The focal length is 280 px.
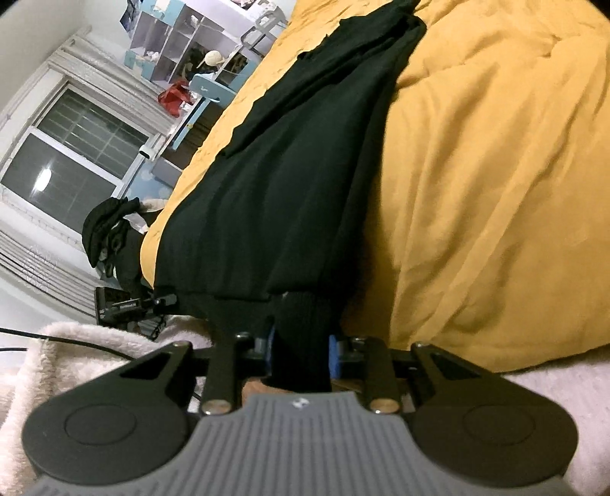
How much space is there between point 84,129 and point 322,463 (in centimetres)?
374.2

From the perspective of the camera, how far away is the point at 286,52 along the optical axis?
0.989m

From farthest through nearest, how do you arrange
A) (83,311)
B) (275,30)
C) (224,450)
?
(83,311) → (275,30) → (224,450)

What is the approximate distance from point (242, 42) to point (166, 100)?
134.7 cm

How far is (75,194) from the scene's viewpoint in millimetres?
2282

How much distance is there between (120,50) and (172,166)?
5.686 feet

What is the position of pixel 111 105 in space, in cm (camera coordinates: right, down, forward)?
(-222.6, -175.1, 237.2)

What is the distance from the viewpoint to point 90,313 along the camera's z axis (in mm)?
2117

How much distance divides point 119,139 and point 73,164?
62.8cm

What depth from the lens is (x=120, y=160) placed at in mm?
2630

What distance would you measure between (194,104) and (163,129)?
782 millimetres

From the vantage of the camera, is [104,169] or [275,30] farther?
[104,169]

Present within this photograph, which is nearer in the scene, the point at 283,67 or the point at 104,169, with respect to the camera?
the point at 283,67

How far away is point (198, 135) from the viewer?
278.4cm

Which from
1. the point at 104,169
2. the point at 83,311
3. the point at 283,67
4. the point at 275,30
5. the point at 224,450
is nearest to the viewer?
the point at 224,450

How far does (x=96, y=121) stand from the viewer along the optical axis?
2396mm

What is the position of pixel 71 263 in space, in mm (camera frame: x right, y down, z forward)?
(-2269, 56, 2098)

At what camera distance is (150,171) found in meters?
2.647

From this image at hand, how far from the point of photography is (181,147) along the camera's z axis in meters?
2.523

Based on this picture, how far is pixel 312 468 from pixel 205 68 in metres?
2.915

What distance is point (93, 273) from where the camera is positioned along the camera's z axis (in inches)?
88.32

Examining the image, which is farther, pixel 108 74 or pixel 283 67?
pixel 108 74

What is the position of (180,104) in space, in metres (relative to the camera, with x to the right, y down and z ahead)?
(-1.340, -1.650, 2.552)
